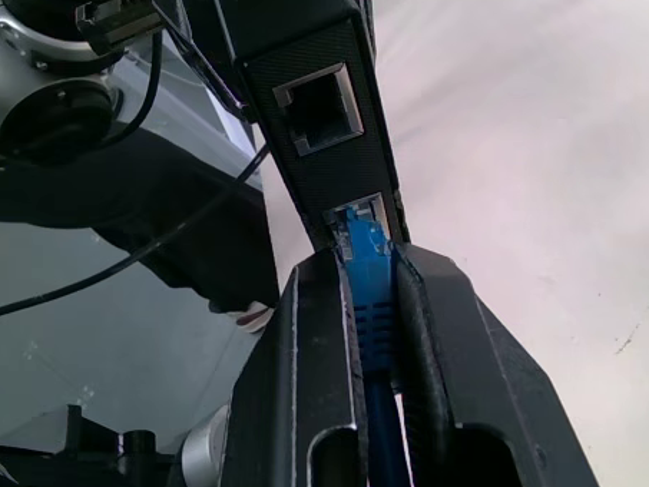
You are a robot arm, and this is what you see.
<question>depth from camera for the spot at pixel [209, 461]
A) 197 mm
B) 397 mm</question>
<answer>B</answer>
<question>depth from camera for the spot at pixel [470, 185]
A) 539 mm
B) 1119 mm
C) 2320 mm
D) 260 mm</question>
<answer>D</answer>
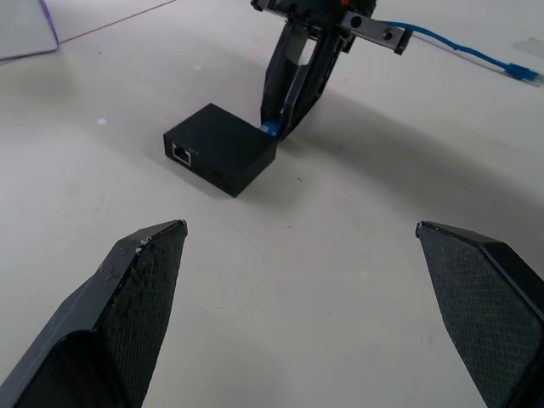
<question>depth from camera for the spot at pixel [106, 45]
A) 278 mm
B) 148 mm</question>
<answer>A</answer>
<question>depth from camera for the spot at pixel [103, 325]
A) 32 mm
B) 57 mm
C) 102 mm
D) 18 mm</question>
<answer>B</answer>
